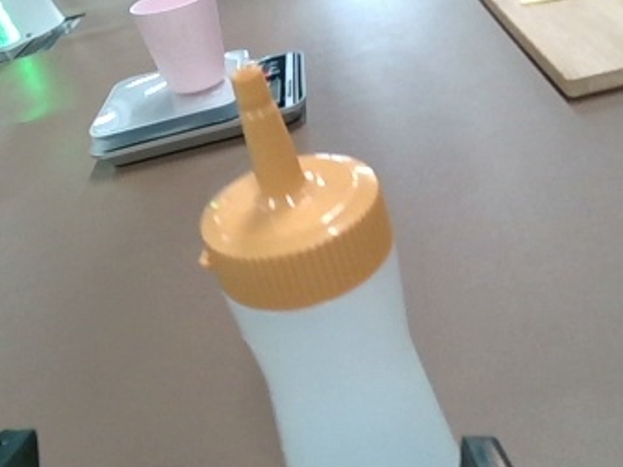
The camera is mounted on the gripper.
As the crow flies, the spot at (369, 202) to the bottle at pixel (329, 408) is 2.5 inches.
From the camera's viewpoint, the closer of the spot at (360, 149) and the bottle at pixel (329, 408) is the bottle at pixel (329, 408).
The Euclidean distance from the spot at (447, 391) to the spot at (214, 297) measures 6.6 inches.
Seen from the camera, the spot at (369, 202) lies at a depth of 7.6 inches.
